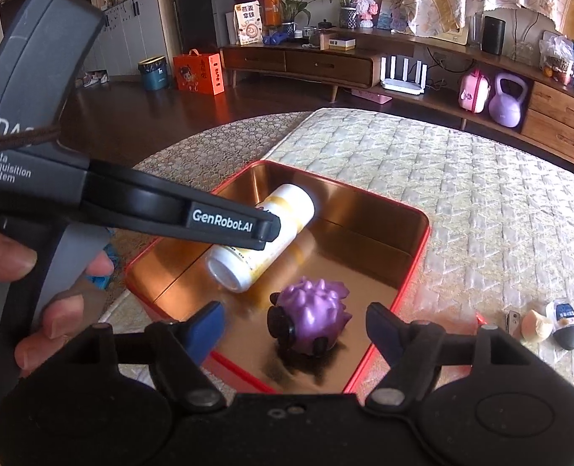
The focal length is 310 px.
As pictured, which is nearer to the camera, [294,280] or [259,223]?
[259,223]

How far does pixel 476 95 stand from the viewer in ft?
3.957

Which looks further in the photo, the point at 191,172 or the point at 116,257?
the point at 191,172

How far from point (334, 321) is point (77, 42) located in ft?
0.641

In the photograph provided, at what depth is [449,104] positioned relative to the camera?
1359 millimetres

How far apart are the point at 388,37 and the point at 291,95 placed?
75.3cm

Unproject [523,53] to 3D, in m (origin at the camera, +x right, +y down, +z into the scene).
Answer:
(1.267, -0.977, 1.109)

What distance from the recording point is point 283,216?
0.874ft

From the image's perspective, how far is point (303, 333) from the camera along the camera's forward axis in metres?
0.192

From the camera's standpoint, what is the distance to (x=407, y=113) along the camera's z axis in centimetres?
161.6

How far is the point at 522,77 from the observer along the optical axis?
1.028 meters

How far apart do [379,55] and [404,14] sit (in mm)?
316

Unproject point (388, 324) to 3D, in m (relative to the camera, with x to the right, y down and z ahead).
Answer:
(0.035, 0.032, 0.103)

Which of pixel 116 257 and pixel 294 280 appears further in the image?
pixel 116 257

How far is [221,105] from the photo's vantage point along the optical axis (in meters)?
1.901

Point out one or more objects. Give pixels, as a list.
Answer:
- red tin [408, 267]

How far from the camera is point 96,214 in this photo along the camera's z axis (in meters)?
0.092

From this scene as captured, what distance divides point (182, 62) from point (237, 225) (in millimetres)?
2473
